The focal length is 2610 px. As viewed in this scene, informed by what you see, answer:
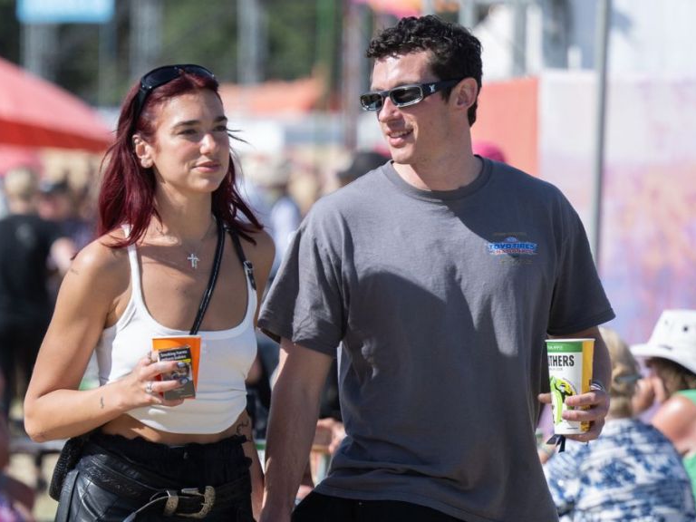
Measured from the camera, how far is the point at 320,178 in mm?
40810

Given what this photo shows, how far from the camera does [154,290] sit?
20.8 feet

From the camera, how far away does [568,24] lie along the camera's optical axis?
55.2ft

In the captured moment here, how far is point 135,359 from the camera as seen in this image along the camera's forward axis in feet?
20.4

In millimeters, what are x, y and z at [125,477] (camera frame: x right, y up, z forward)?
(-533, -517, 6240)

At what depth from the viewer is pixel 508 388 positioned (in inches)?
250

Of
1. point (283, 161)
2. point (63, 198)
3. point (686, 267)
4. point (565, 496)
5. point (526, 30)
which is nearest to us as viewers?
point (565, 496)

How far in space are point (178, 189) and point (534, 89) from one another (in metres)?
7.35

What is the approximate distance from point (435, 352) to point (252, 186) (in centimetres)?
1667

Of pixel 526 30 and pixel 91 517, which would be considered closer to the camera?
pixel 91 517

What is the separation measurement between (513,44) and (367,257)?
1002cm

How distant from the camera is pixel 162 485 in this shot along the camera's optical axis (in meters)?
6.24

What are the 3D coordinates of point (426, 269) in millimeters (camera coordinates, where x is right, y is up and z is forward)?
(190, -21, 6339)

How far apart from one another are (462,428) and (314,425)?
429 millimetres

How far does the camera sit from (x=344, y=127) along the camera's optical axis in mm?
48909

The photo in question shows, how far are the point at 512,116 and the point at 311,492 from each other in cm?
798

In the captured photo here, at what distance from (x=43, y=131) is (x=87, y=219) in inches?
47.6

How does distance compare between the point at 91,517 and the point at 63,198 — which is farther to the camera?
the point at 63,198

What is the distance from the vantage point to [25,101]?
76.0 feet

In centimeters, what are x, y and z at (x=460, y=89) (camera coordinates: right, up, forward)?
(29, 44, 662)

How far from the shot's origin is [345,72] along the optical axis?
139 ft

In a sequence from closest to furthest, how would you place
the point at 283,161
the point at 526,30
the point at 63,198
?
the point at 526,30 < the point at 63,198 < the point at 283,161

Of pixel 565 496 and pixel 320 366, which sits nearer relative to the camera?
pixel 320 366
